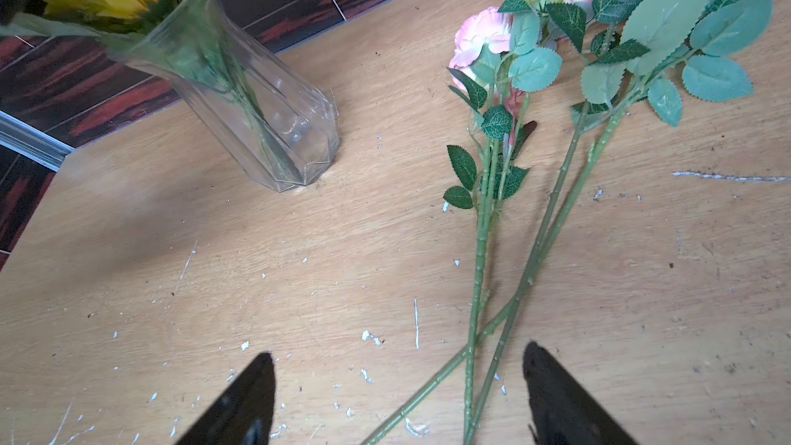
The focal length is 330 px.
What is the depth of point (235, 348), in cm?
29.7
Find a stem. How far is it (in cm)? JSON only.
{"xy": [543, 245], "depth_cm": 23.2}
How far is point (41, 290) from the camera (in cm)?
47.2
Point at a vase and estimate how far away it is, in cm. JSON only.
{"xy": [265, 113], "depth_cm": 30.3}
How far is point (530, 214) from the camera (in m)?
0.248
